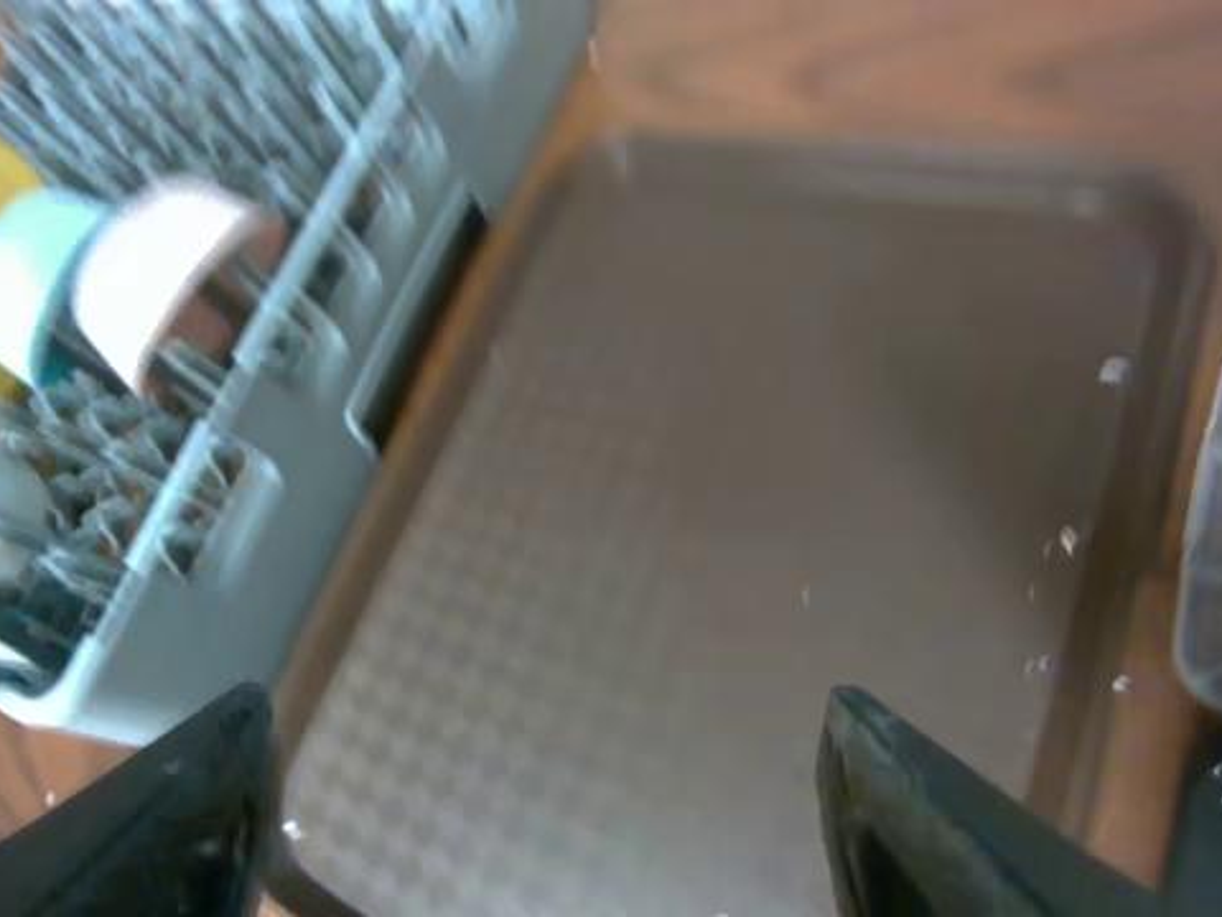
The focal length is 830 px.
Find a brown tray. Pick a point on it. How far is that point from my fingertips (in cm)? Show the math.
Where the fingertips would meet: pixel (535, 758), depth ~ 9.5 cm
Brown tray: pixel (795, 467), depth ~ 33.9 cm
Ahead = object depth - fingertip depth = 33.9 - 9.5 = 24.4 cm
Right of the fingertips ~ 10.6 cm
Down from the fingertips ~ -3.0 cm
Straight-line distance = sqrt(ahead**2 + right**2 + down**2) = sqrt(24.4**2 + 10.6**2 + (-3.0)**2) = 26.8 cm
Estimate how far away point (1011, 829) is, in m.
0.065
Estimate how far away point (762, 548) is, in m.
0.331
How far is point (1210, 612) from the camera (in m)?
0.265
